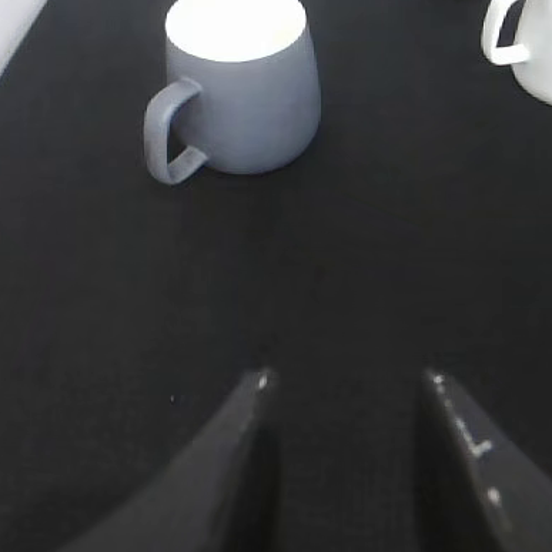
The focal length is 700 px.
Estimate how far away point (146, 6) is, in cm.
53.8
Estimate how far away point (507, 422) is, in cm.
30.3
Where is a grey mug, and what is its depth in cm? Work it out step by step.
Location: (237, 79)
Edges: (164, 87), (317, 68)
Apparent size = √((317 − 164)² + (87 − 68)²) = 154 px
Actual size ≈ 8.7 cm
Distance from the camera = focal length × actual size / apparent size = 700 × 8.7 / 154 = 39.5 cm
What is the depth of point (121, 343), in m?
0.332
